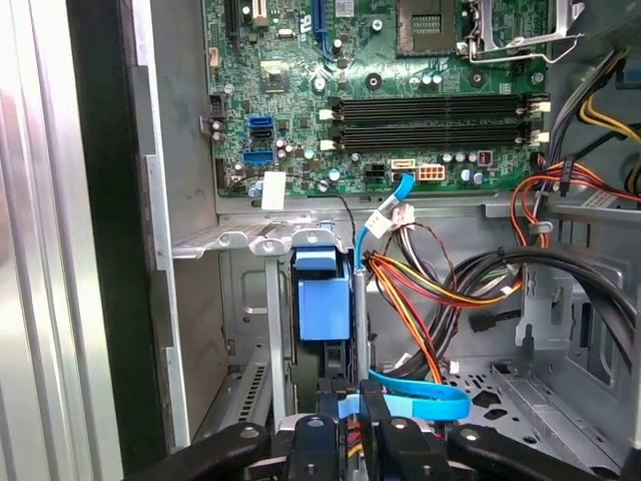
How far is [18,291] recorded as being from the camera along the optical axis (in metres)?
0.332

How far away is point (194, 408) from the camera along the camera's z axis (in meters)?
0.230

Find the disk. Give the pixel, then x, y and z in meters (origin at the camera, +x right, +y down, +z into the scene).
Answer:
(323, 302), at (0.001, 0.024, 0.168)

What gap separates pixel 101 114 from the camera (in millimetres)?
141

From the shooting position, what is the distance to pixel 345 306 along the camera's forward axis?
0.169 m

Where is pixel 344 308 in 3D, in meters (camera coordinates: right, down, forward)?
(0.010, 0.027, 0.169)

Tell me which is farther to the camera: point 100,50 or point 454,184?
point 454,184

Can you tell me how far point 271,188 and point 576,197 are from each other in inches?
8.11

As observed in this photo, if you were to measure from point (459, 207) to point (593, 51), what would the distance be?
0.139 m

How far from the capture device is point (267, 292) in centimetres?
17.1

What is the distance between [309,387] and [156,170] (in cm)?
11.2

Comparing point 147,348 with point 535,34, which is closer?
point 147,348

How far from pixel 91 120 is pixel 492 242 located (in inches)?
11.25

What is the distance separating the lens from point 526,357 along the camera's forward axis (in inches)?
13.09

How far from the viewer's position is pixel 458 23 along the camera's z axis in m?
0.282

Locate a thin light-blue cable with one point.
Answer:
(416,404)

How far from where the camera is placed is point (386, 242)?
1.031ft

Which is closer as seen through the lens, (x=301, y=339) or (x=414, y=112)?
(x=301, y=339)

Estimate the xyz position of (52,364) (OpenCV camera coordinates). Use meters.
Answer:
(-0.234, 0.103, 0.342)
